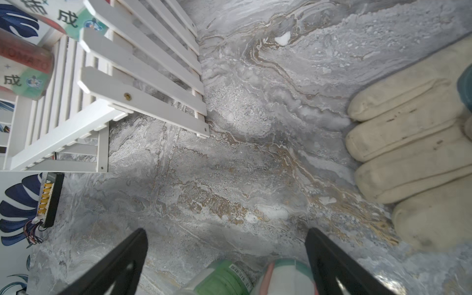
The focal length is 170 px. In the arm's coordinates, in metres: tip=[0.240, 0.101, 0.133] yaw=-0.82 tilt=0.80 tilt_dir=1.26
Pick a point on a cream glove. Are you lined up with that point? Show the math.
Cream glove: at (409, 142)
Going straight down, the gripper lands at: (275, 208)
Offset right in the image ≈ 0.129 m
Offset up in the image ≈ 0.065 m
Image right, in the arm's axes = (cos(yaw), sin(yaw)) = (cos(-0.82), sin(-0.82)) = (0.682, -0.731)
Image up, in the arm's axes = (-sin(yaw), cos(yaw)) = (0.731, 0.682)
Move = offset right * image right + offset up * image up = 0.129 * (0.682, -0.731) + 0.065 * (0.731, 0.682) = (0.135, -0.050) m
Goal = tip + move = (0.240, 0.101) + (0.135, -0.050) = (0.375, 0.051) m
Distance to move = sqrt(0.135^2 + (-0.050)^2) = 0.144 m
Lined up (within 0.02 m)? 0.144 >= 0.02, so no
